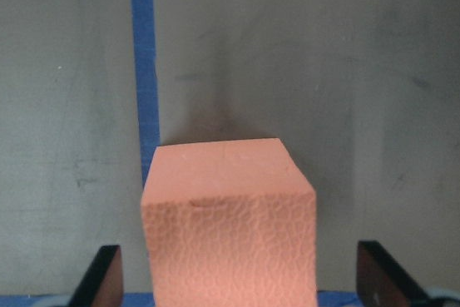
Looking at this frame, how far are the fingertips from the orange block (mm)? Answer: 41 mm
